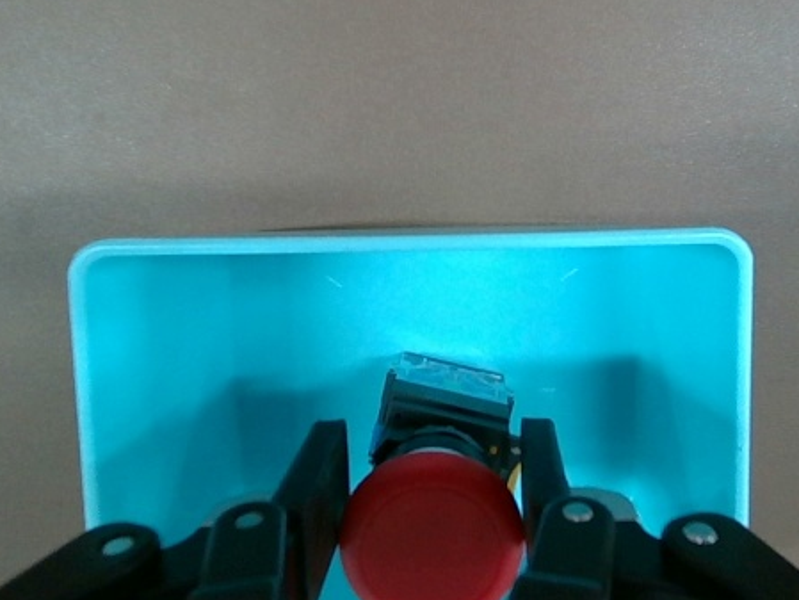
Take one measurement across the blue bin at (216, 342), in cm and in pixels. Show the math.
Actual size ≈ 14.2 cm
Opposite edges: (77, 391), (750, 377)
Size in pixels = √((750 - 77)² + (391 - 377)²) = 673 px
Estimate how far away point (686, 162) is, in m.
0.22
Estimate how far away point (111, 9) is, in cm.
20.9
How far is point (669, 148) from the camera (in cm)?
21.6
